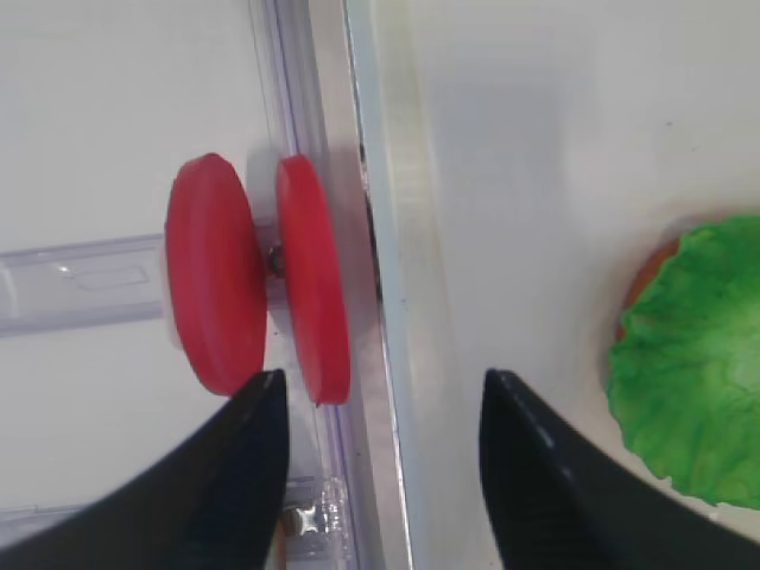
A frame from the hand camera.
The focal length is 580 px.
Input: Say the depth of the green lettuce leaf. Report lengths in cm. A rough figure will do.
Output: 23 cm
